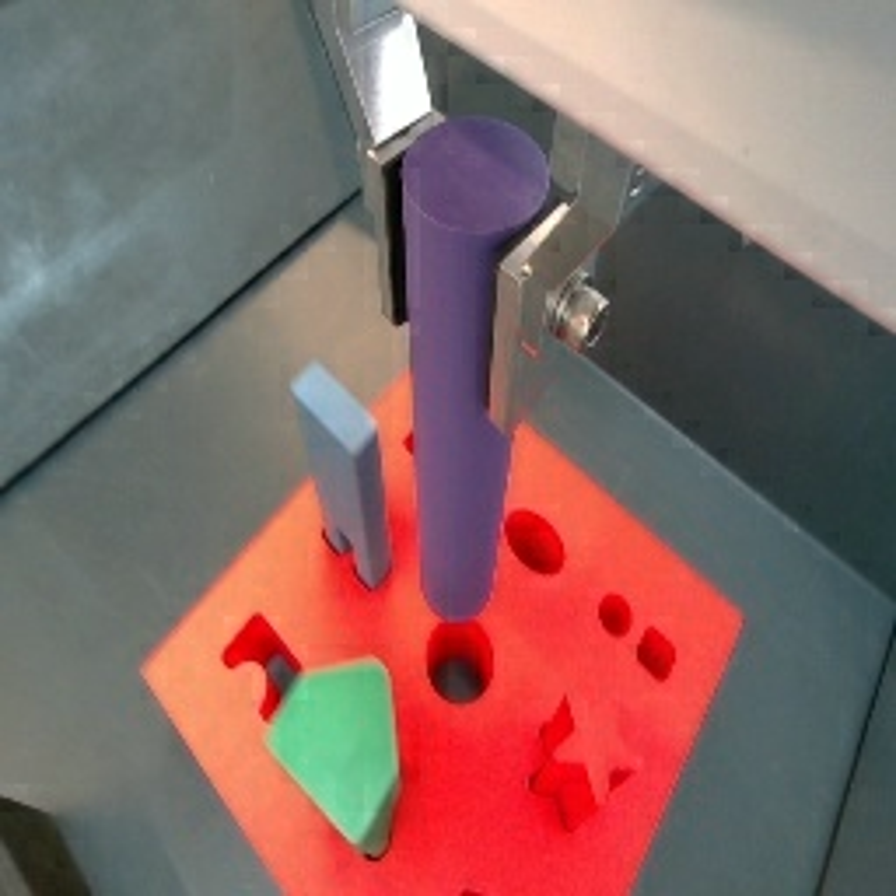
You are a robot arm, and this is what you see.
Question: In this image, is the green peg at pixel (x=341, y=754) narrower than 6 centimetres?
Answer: yes

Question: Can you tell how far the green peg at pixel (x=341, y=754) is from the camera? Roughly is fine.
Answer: Maybe 17 centimetres.

